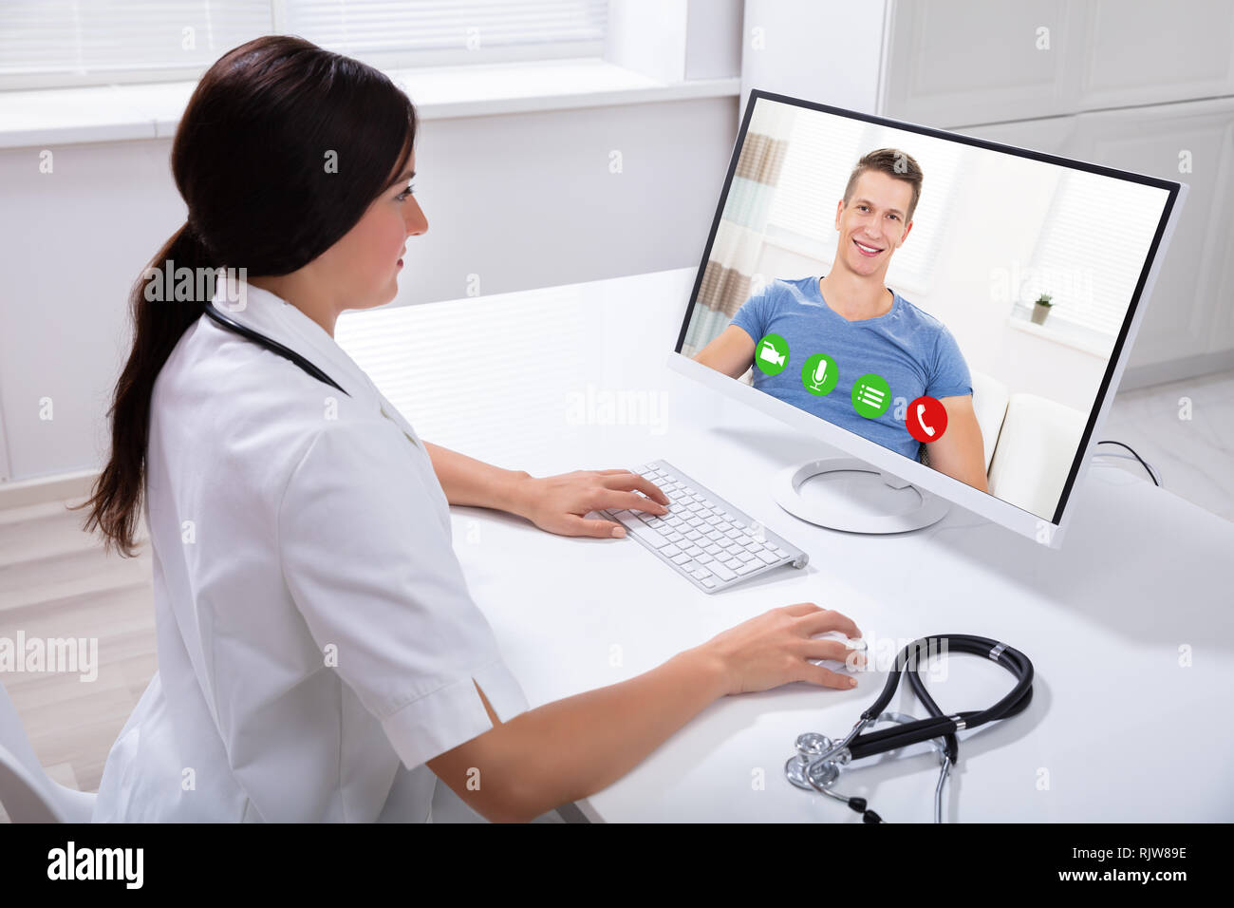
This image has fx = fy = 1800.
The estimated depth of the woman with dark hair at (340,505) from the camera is 1598 mm.
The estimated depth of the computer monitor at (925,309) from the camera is 2010 mm.
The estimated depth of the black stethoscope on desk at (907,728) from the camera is 1701 mm.
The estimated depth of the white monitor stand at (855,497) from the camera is 2158 mm.
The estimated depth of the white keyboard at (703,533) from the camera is 2062 mm.
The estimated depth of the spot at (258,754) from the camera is 1703 mm.
